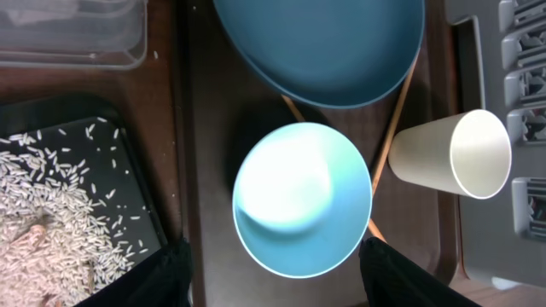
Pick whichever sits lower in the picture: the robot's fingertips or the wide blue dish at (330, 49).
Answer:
the robot's fingertips
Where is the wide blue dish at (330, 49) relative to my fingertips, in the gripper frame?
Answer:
56 millimeters right / 44 millimeters up / 225 millimeters forward
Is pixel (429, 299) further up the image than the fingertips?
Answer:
no
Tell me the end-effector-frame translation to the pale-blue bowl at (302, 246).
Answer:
24 millimeters right / 106 millimeters down / 110 millimeters forward
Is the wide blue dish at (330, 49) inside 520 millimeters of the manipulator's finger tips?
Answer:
yes
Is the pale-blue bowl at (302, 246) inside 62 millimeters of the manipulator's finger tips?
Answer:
no
